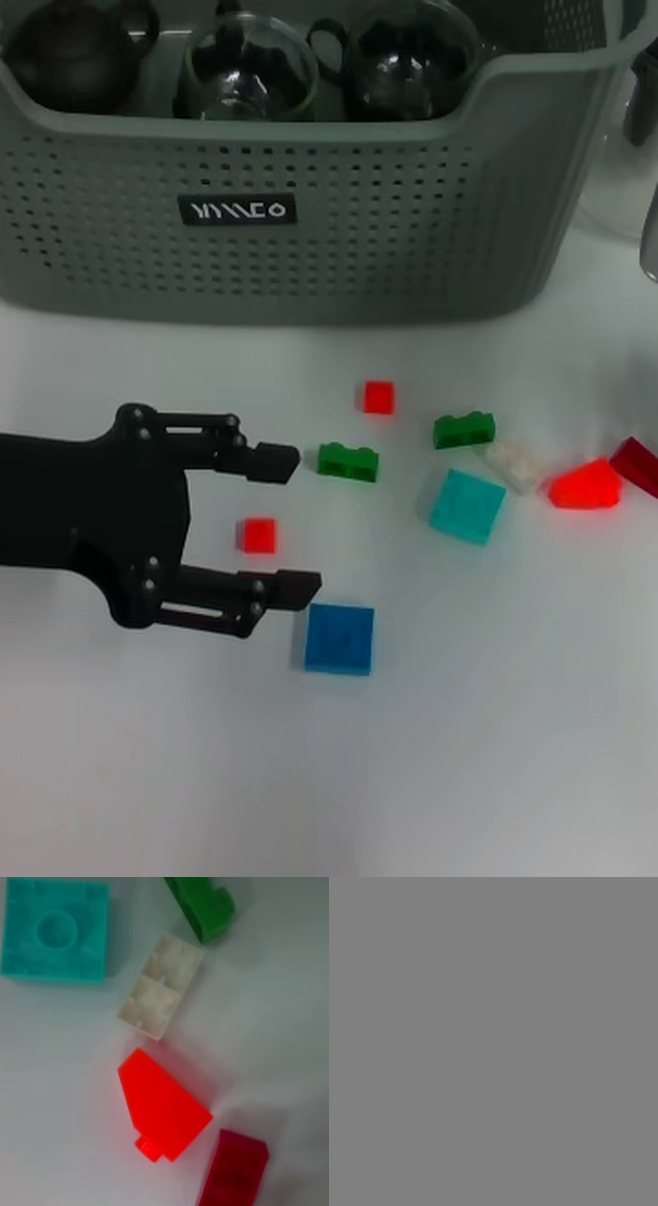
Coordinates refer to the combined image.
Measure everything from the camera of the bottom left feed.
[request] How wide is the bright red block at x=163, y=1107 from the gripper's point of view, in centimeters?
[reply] 1.9cm
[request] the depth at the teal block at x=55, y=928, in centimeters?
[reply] 18.6cm
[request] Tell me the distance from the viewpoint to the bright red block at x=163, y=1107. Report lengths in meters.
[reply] 0.179m
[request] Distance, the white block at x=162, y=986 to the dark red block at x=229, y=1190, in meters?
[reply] 0.066m
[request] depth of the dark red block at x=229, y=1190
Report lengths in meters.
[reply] 0.180m
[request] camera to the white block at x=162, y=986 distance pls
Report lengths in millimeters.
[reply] 185mm
